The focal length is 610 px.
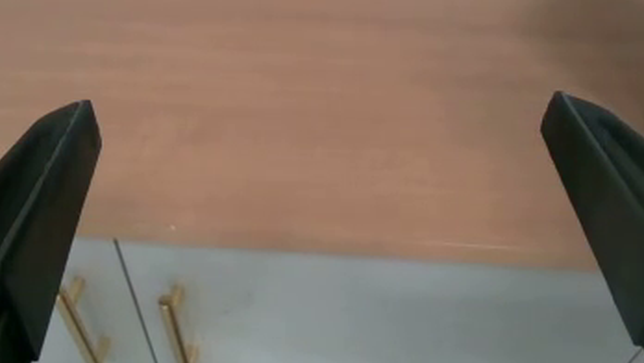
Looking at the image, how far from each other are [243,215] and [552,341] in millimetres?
275

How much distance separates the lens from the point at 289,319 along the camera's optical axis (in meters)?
0.473

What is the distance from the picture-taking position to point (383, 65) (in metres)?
0.503

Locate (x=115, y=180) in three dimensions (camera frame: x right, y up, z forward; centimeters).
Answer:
(-14.1, 0.1, 40.2)

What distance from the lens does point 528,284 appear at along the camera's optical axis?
0.422 meters

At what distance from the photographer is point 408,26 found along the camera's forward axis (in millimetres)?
548

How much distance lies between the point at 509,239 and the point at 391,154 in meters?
0.099

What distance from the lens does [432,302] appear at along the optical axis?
0.446 metres

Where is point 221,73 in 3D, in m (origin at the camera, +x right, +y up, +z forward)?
(-0.083, 0.091, 0.490)

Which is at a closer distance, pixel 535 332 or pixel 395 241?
pixel 395 241

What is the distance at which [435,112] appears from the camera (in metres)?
0.463

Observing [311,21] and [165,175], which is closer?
[165,175]

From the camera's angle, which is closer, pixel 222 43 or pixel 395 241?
pixel 395 241

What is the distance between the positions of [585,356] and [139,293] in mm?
362

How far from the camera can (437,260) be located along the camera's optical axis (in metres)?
0.386

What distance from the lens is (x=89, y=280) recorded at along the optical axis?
43.4 cm

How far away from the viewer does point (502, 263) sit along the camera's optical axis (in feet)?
1.261

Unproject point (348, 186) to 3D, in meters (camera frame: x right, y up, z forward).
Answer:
(0.018, -0.002, 0.408)

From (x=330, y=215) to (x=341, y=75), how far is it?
0.152m

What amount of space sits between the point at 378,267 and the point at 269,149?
112 millimetres

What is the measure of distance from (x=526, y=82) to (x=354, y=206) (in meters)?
0.200
